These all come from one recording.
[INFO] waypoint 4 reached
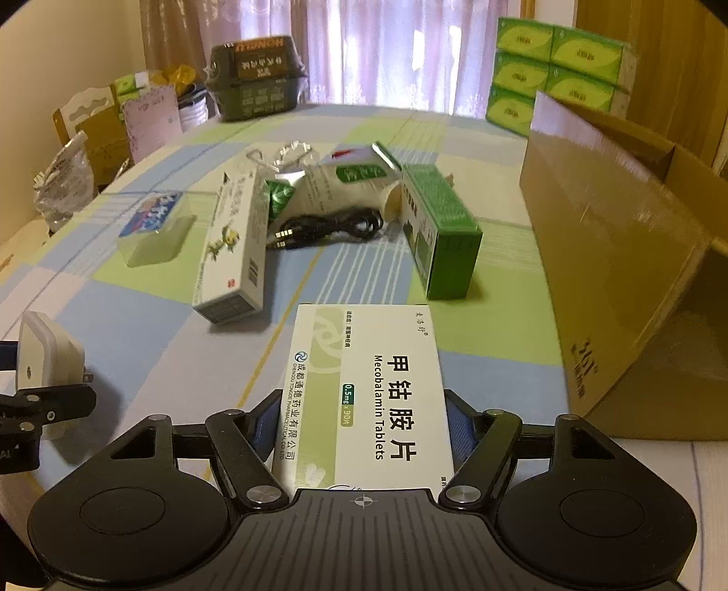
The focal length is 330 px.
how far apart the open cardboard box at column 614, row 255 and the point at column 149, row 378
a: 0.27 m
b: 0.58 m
a

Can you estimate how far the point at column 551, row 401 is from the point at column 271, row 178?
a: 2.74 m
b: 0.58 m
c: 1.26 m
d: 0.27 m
d

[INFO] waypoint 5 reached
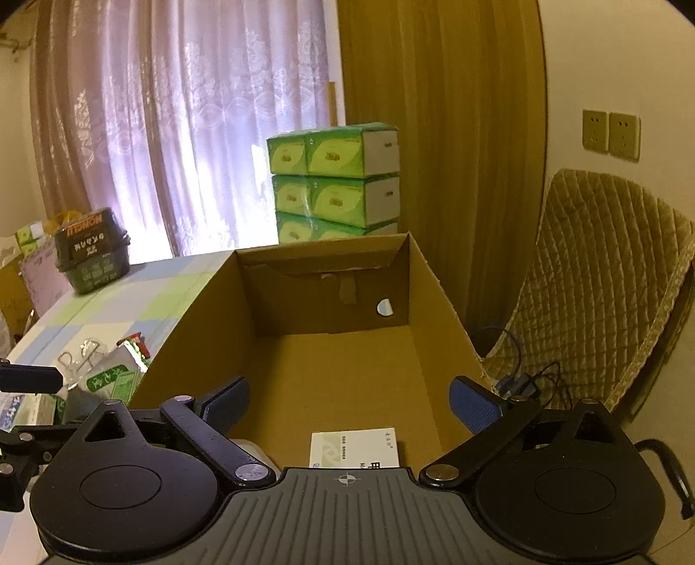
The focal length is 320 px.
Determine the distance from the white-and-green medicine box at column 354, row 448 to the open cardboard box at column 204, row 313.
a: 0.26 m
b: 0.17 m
b

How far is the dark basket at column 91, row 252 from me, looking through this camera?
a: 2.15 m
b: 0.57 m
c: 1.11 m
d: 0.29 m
b

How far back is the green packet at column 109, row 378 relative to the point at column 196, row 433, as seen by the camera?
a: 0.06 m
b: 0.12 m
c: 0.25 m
c

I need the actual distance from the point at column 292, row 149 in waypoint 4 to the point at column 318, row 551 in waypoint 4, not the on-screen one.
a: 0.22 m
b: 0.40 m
b

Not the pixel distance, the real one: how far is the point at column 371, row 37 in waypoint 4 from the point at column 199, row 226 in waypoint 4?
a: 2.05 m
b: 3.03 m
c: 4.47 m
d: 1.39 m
d

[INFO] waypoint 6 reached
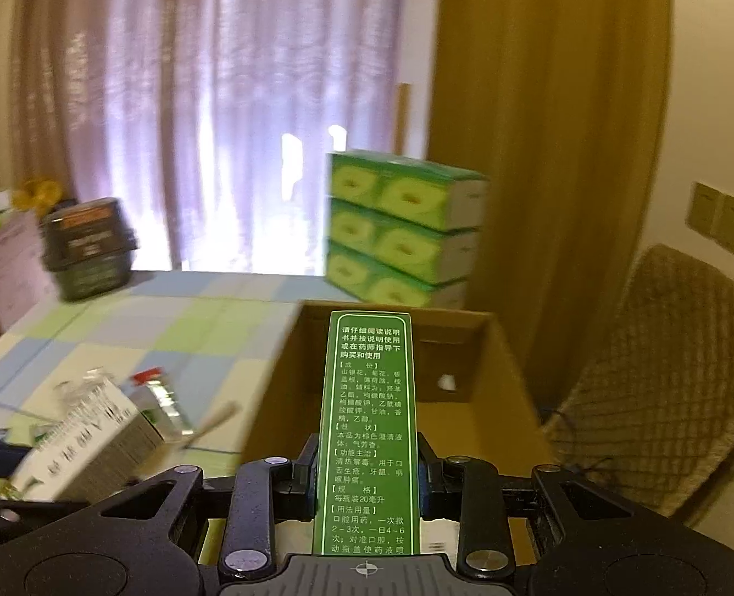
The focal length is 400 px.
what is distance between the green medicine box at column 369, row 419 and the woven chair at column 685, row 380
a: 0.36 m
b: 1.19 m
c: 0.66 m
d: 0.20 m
c

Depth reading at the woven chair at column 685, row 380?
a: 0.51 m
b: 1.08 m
a

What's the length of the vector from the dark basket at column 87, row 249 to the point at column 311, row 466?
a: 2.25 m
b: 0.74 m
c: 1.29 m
b

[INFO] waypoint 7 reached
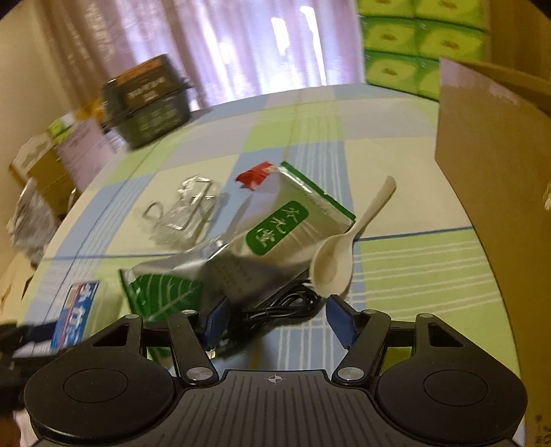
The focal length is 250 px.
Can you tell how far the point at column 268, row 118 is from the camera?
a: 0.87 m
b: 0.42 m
b

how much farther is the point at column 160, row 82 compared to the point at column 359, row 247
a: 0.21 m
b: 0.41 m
a

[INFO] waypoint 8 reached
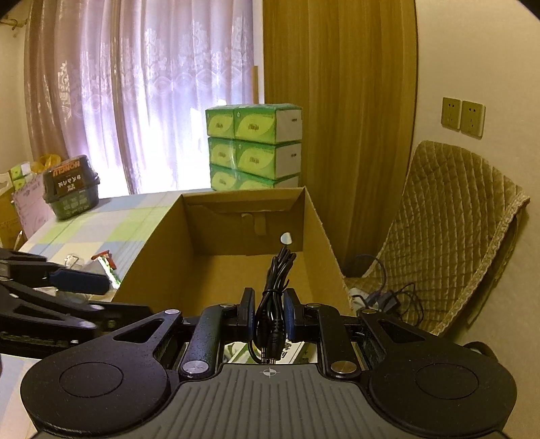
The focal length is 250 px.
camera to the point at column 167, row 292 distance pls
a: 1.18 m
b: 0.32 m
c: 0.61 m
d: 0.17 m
b

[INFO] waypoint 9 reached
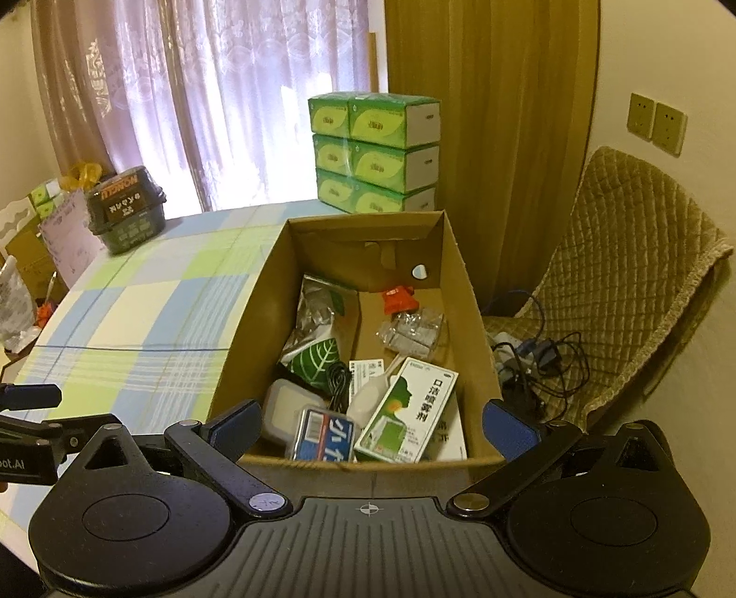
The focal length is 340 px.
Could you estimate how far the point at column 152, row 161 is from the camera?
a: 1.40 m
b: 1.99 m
a

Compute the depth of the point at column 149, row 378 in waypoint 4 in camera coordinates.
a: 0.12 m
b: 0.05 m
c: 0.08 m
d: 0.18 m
d

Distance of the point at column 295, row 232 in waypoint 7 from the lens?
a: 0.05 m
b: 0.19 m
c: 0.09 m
b

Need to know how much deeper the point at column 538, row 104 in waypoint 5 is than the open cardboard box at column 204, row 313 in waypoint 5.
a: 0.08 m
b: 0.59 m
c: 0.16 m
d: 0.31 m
d

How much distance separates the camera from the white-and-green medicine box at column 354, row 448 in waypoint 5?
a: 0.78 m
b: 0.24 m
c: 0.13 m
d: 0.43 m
b

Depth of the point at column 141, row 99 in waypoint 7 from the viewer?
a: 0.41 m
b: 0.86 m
a

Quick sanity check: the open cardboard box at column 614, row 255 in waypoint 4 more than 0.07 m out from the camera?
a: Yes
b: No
a

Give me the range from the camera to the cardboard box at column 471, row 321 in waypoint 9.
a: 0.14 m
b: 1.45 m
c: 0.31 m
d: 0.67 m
c

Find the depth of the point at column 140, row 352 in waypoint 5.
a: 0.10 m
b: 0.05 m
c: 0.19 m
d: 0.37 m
d

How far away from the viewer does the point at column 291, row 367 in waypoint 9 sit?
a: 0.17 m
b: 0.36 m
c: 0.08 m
b

